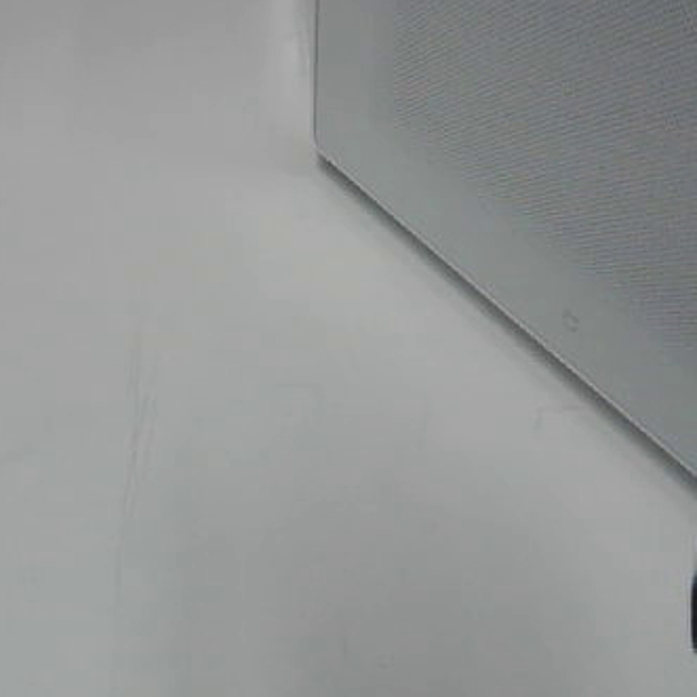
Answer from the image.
(1) How far sideways must you move the gripper to be aligned with the white microwave at column 655, row 93?
a. right 120 millimetres
b. left 120 millimetres
Solution: a
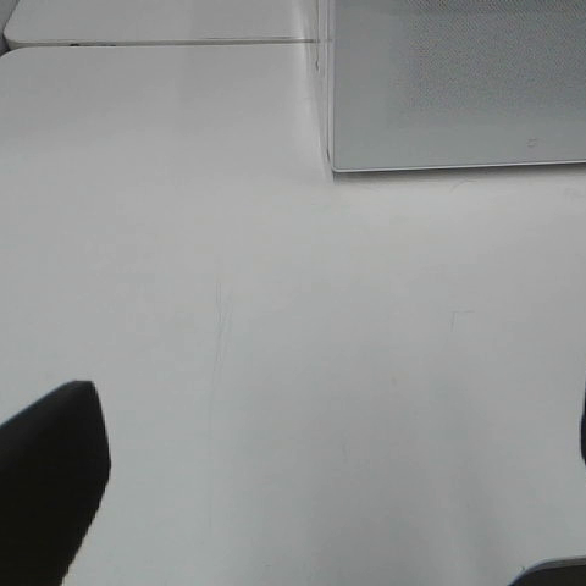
(2) How far sideways must you move the gripper to be aligned with the white microwave at column 432, row 82?
a. left 72 millimetres
b. right 72 millimetres
Solution: b
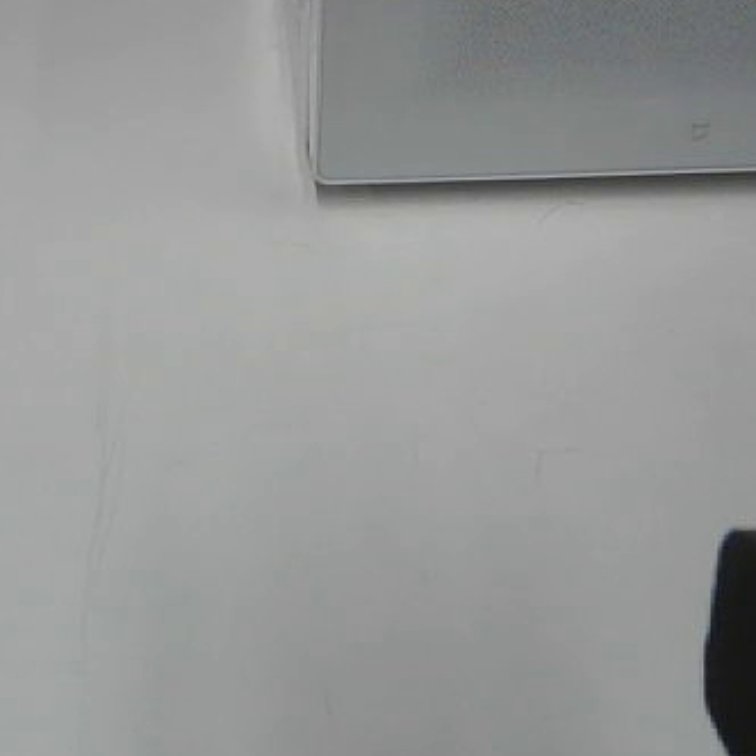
(3) How far sideways must you move the gripper to be aligned with the white microwave at column 513, row 17?
a. left 103 millimetres
b. right 103 millimetres
Solution: b
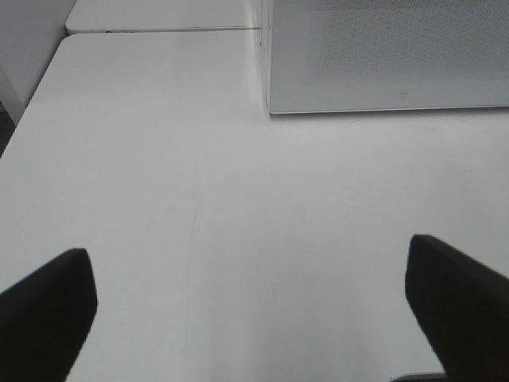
(4) How far sideways must you move the gripper to be aligned with the white microwave at column 338, row 55?
a. left 107 millimetres
b. right 107 millimetres
Solution: b
